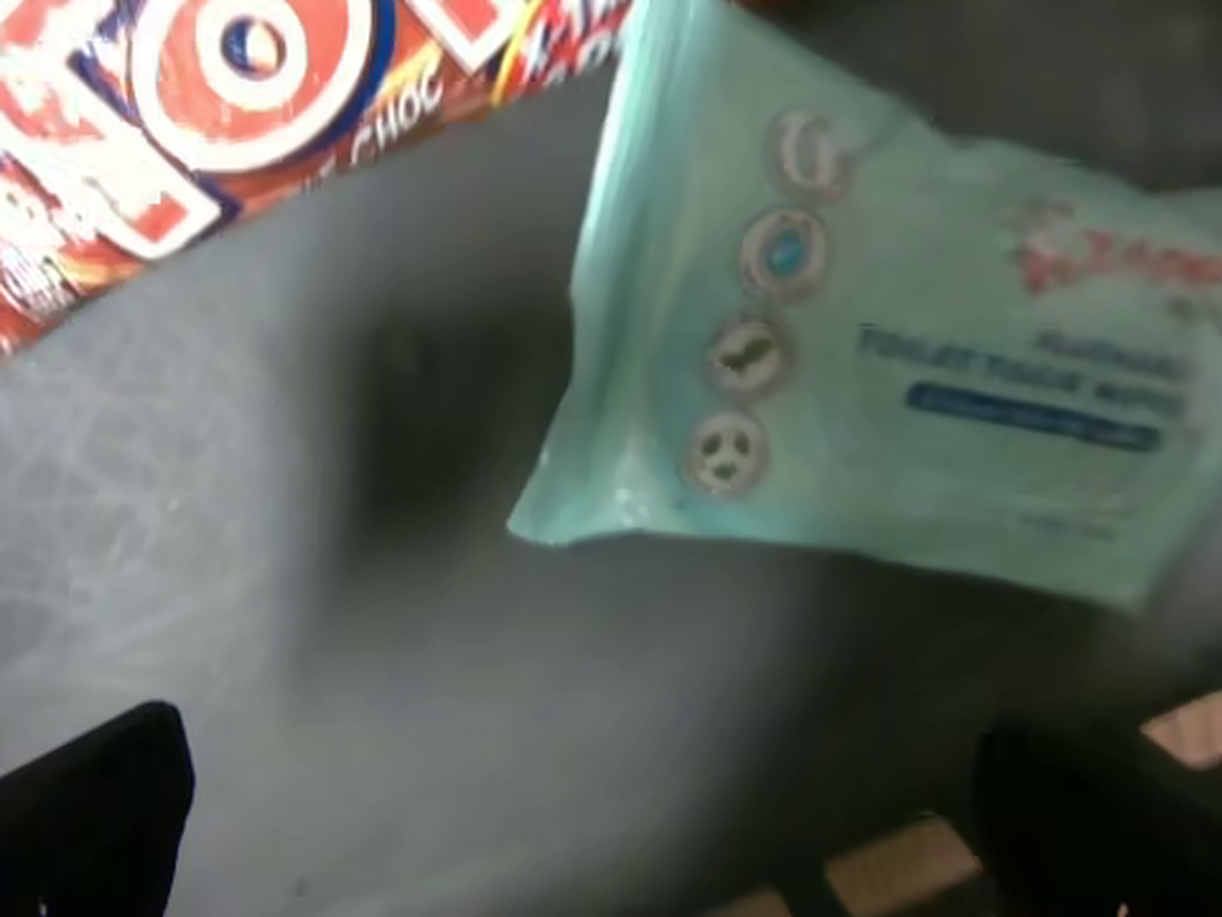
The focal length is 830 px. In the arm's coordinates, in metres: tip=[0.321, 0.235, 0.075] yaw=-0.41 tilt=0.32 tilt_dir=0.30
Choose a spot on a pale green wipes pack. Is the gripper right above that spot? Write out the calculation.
Pale green wipes pack: at (938, 357)
Where the gripper would land: (492, 574)
Error right in the picture ≈ 0.067 m
Error up in the picture ≈ 0.040 m
Picture right, in the arm's axes = (cos(yaw), sin(yaw)) = (cos(-0.41), sin(-0.41)) = (0.917, -0.399)
Picture up, in the arm's axes = (-sin(yaw), cos(yaw)) = (0.399, 0.917)
Move = error right × picture right + error up × picture up = 0.067 × (0.917, -0.399) + 0.040 × (0.399, 0.917) = (0.077, 0.010) m
Goal = tip + move = (0.321, 0.235) + (0.077, 0.010) = (0.398, 0.245) m
Distance to move = √(0.077² + 0.010²) = 0.078 m
Lined up (within 0.02 m)? 0.078 ≥ 0.02, so no
